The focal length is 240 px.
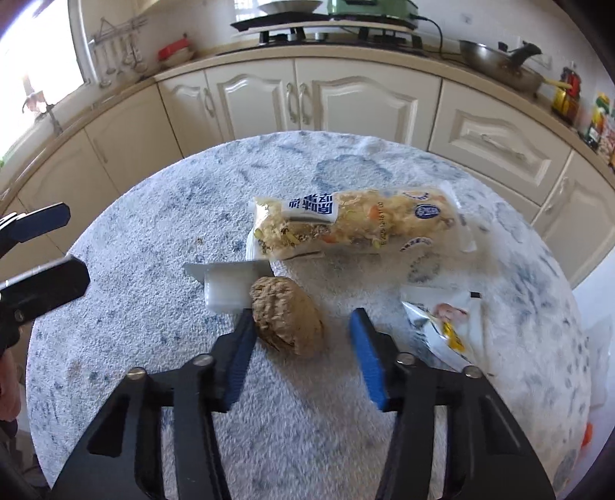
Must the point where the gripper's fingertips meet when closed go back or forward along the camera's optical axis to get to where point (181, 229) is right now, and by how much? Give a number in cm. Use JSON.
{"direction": "forward", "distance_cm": 4.6}

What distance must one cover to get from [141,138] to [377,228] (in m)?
1.22

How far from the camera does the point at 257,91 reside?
0.64 m

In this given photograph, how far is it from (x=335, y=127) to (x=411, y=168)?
510 mm

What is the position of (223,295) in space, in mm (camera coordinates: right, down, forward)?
(-41, 22, 118)

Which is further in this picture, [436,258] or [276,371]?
[436,258]

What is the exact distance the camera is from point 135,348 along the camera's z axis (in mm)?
117

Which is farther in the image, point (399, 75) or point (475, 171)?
point (475, 171)

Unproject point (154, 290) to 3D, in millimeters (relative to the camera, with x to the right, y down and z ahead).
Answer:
(-103, 26, 143)

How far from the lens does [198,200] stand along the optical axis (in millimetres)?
196

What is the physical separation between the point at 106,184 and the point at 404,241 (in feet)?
3.97

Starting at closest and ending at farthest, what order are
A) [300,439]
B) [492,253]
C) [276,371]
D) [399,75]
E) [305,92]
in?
[300,439] → [276,371] → [492,253] → [399,75] → [305,92]

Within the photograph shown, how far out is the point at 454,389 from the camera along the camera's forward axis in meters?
0.06

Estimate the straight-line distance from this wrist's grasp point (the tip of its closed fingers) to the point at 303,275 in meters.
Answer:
0.03

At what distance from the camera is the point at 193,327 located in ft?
0.41

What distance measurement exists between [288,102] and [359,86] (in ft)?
0.76

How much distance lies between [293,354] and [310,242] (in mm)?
61

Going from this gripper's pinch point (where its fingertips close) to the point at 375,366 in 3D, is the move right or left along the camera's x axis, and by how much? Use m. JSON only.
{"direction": "right", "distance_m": 0.026}

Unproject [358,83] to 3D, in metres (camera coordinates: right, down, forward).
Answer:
(0.142, -0.432, 0.481)

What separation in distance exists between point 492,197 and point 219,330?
25.9cm

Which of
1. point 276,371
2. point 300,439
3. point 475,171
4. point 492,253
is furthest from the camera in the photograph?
point 475,171

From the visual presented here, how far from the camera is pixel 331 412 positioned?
95 mm

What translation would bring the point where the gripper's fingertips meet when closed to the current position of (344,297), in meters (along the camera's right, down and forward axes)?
(0.023, -0.011, 0.002)

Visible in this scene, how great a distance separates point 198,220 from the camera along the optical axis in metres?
0.18

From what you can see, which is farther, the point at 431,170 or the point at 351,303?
the point at 431,170

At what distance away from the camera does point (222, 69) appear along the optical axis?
606 mm

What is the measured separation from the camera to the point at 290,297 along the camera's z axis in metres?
0.11
